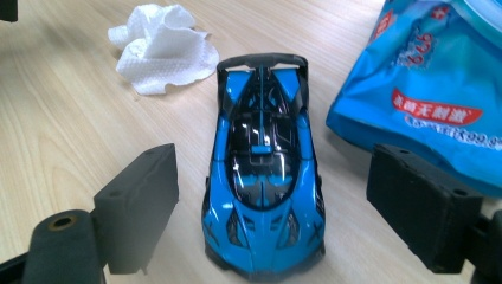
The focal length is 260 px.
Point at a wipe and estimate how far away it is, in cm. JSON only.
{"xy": [169, 56], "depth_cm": 23.5}
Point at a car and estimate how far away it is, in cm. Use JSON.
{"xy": [264, 215], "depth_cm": 13.8}
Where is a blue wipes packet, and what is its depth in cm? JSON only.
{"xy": [417, 103], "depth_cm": 15.3}
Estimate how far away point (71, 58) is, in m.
0.271
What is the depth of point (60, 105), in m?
0.232
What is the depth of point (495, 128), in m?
0.138
